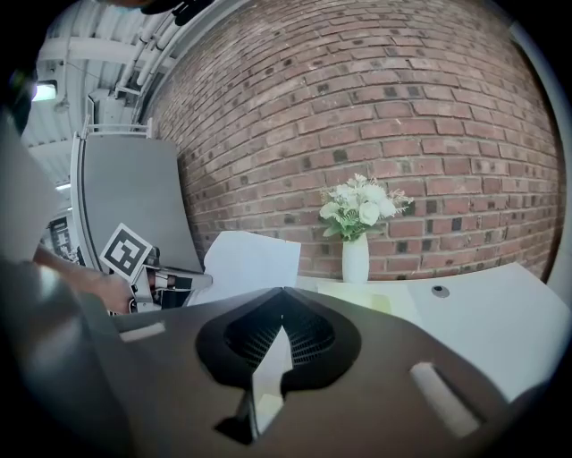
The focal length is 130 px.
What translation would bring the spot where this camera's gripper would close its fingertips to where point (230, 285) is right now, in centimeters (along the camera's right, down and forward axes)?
(-10.6, 7.1, 14.3)

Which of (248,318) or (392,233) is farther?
(392,233)

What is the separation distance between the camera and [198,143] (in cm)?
58.0

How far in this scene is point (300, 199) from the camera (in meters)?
0.436

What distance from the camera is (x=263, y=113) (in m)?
0.406

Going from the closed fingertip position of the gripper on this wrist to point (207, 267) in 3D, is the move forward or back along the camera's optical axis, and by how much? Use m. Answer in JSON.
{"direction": "forward", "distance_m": 0.159}

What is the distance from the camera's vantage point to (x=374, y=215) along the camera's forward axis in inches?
8.44

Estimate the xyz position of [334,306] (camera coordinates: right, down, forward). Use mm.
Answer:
(31, 51, 75)

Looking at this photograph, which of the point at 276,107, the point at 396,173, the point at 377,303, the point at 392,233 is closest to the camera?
the point at 377,303

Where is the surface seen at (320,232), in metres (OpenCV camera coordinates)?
(0.114, 0.023, 0.437)

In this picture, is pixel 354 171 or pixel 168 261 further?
pixel 168 261

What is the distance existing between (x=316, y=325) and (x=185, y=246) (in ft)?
2.703

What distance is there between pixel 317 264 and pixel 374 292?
222mm

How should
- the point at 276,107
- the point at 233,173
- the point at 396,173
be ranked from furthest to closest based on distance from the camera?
the point at 233,173 → the point at 276,107 → the point at 396,173

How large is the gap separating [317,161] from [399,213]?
0.289 m

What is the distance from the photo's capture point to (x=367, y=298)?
290 mm

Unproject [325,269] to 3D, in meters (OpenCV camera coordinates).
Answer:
(0.144, 0.161, 0.461)

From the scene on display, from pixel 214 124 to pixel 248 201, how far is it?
42.9 cm

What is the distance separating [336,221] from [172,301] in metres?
0.376

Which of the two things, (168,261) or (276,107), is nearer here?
(276,107)

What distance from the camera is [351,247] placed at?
0.319 metres

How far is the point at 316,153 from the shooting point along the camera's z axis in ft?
1.241

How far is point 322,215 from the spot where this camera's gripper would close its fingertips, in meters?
0.242

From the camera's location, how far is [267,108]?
0.395m

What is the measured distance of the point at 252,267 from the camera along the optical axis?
10.56 inches

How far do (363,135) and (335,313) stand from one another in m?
0.433

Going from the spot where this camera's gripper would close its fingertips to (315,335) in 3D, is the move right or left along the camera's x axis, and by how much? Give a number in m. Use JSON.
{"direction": "right", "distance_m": 0.025}
